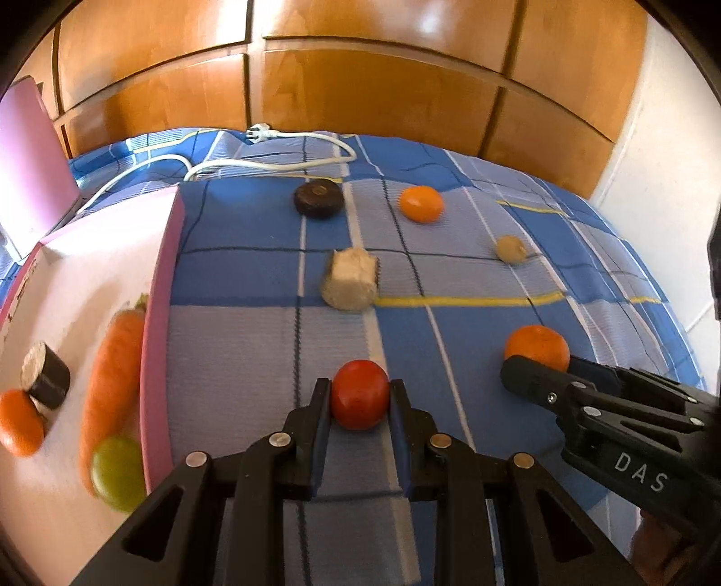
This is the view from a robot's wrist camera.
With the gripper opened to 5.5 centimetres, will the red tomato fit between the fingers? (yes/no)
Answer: Yes
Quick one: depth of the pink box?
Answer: Estimated at 11.4 centimetres.
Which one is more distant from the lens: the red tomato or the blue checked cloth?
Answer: The blue checked cloth, by depth.
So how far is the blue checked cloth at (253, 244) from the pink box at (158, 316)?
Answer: My estimate is 9.0 centimetres.
